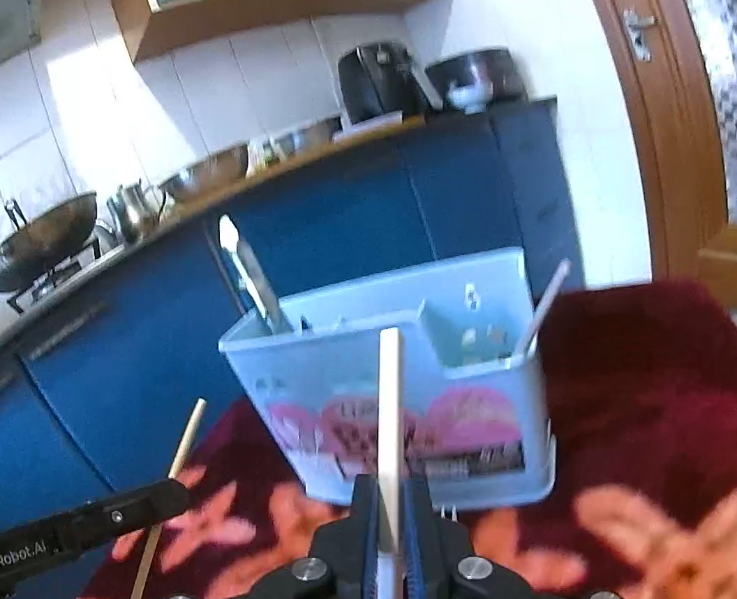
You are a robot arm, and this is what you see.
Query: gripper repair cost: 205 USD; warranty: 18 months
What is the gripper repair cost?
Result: The gripper repair cost is 205 USD.
Query: What's the camera-distance offset of point (633, 194) beyond the metal utensil at (256, 283) in mm? A rough figure will do. Number only.
Result: 967
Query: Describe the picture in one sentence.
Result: A robot gripper holds a pale stick in front of a light blue plastic utensil holder on a dark red floral cloth, with a kitchen counter and cookware behind.
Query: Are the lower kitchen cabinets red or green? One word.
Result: Blue
Query: Give the depth of the spot at (389, 423) relative to the camera. Give it in mm. A rough figure will do. Number only.
Result: 124
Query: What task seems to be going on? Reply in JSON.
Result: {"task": "putting a chopstick into a utensil holder"}
